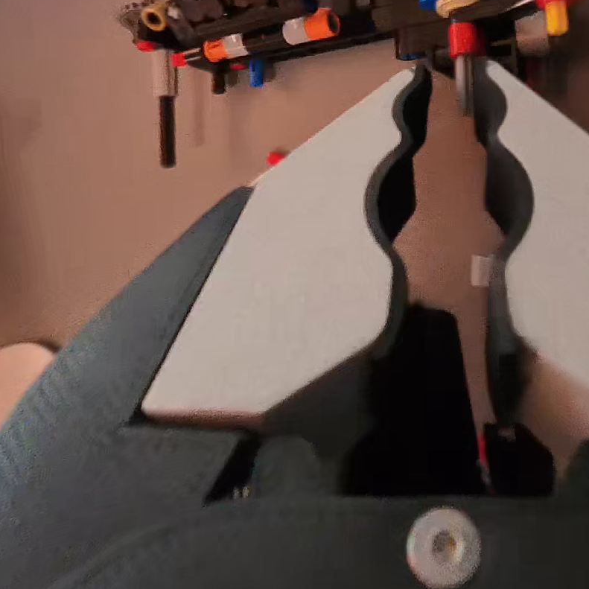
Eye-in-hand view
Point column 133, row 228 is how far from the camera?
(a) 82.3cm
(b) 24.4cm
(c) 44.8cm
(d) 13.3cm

b

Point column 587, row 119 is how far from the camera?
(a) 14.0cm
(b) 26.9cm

a

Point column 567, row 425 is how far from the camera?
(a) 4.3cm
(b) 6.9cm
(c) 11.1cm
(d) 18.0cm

b

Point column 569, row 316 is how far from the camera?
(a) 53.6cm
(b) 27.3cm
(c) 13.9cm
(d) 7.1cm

d

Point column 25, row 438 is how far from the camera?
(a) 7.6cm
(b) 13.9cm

a

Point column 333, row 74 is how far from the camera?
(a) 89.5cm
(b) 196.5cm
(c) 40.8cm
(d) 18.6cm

d

